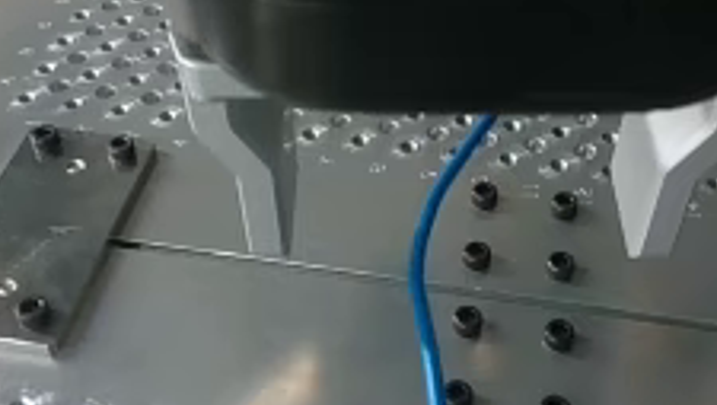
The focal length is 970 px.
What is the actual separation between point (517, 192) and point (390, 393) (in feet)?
0.336

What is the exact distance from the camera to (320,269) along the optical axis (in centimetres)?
34.1

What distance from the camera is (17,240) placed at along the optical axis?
0.345 m

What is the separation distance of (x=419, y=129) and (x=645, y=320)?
12.0 cm

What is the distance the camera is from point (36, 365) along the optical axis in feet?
1.029

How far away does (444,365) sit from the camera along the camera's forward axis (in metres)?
0.312

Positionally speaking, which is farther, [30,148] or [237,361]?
[30,148]

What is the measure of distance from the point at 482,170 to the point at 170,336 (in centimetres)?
13.5

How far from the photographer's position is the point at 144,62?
16.67 inches

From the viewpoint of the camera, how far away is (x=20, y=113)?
40.0 centimetres

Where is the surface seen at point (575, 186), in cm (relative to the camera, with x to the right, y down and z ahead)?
(8.3, -0.6, 37.0)

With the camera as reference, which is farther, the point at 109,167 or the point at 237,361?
the point at 109,167

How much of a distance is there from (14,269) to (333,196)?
11.5cm

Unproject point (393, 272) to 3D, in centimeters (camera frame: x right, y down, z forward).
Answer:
(1.2, 2.5, 33.9)

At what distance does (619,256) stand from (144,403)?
0.170m

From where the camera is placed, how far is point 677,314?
0.326 m

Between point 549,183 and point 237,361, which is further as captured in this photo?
point 549,183

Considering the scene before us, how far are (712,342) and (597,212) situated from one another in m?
0.066

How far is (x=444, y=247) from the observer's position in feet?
1.142

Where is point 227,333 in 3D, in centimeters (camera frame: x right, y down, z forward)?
(-4.3, 4.3, 32.2)

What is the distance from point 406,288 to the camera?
0.334m
